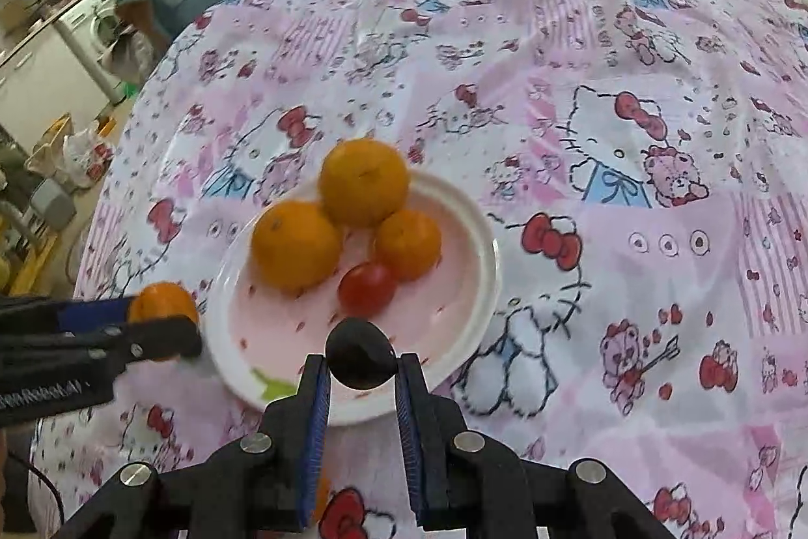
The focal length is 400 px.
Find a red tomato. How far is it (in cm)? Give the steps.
Position in the image: (369, 286)
Opposite edges: (344, 311), (388, 268)
Size in the image = √((388 - 344)² + (311 - 268)²) = 62 px
Physical size ≈ 3.8 cm
Depth = focal length × physical size / size in the image = 400 × 3.8 / 62 = 24.5 cm
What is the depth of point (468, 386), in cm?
20.6
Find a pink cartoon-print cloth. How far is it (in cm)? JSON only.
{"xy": [676, 154], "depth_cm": 22.6}
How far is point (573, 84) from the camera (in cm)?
30.5
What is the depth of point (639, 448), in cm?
16.0
